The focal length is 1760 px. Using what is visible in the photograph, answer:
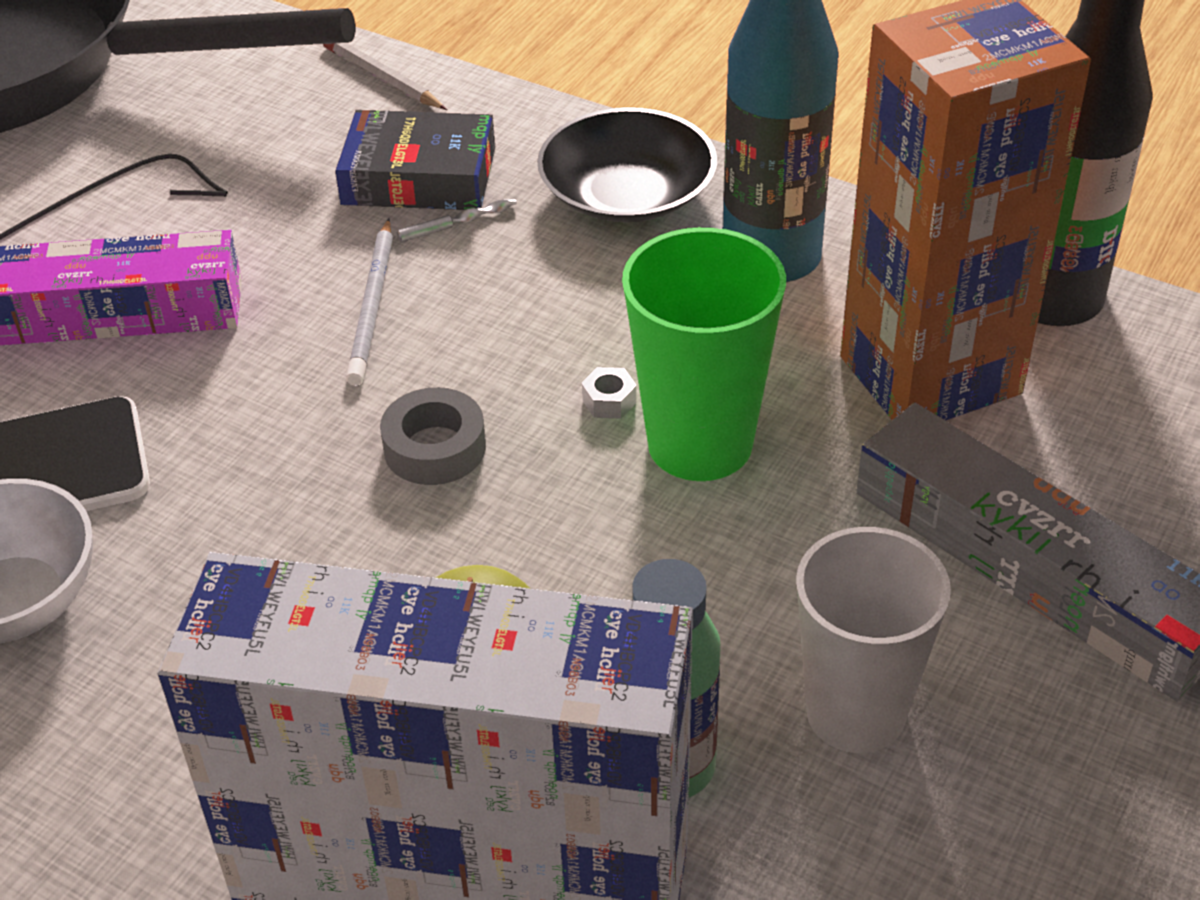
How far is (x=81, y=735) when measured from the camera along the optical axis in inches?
32.08

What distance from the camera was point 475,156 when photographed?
1082 mm

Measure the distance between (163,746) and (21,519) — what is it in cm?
15.7

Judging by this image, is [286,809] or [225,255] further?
[225,255]

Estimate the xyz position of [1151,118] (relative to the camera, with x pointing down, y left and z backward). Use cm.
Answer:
(-48.6, -80.9, -258.4)

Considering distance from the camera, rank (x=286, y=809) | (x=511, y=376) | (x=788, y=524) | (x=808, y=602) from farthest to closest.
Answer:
(x=511, y=376) → (x=788, y=524) → (x=808, y=602) → (x=286, y=809)

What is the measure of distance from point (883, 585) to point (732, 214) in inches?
11.94

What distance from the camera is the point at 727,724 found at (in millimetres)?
811

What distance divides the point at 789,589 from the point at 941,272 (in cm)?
17.3

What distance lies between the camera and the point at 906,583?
0.78 meters

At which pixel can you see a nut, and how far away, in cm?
(609, 401), 94.6 cm

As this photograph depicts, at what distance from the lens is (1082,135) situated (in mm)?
909

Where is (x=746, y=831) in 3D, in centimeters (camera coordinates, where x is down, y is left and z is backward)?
(16.7, -6.4, -77.0)

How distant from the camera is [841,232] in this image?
1064mm

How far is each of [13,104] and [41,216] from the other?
0.309 feet

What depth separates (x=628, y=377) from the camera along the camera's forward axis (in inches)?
37.70

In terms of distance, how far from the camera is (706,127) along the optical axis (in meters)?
2.59
